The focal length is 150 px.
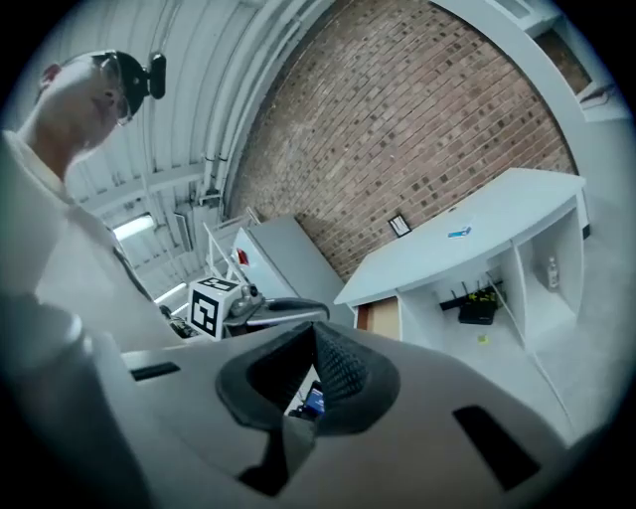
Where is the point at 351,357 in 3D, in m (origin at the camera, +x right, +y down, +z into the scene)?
(0.018, 0.054, 0.064)

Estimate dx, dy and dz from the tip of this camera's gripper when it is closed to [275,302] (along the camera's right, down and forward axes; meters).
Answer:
(-0.059, 0.040, 0.135)

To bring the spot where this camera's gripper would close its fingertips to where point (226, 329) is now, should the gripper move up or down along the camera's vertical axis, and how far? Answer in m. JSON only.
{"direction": "down", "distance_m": 0.048}

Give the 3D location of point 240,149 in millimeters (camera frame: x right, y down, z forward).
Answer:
(-930, -1242, 1597)

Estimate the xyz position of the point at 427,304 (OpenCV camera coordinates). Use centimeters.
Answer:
(72.0, 36.3, 79.2)

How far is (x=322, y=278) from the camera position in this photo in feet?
4.401

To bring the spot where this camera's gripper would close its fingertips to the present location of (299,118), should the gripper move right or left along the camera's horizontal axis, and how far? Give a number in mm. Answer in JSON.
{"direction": "left", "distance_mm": 120}

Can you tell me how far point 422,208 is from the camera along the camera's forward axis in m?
0.873

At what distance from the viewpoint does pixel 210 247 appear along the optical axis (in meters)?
1.672

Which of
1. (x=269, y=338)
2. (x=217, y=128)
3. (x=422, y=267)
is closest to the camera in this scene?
(x=269, y=338)

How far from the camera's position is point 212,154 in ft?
4.245

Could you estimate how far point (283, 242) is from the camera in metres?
1.281

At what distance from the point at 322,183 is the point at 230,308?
1.240m

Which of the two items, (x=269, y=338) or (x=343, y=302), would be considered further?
(x=343, y=302)

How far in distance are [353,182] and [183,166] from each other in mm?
2083

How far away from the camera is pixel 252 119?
130.3cm

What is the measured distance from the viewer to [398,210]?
0.975m

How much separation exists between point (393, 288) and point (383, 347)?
59.2cm

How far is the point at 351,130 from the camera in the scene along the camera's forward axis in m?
0.905

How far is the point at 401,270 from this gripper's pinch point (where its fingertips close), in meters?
0.656

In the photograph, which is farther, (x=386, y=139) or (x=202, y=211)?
(x=202, y=211)

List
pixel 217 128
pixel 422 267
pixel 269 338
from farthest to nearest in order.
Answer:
pixel 217 128, pixel 422 267, pixel 269 338

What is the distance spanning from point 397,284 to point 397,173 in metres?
0.755

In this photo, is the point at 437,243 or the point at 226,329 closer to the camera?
the point at 226,329

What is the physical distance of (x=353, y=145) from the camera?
37.41 inches

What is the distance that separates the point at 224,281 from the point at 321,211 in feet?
4.025

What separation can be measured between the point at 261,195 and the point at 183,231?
1662mm
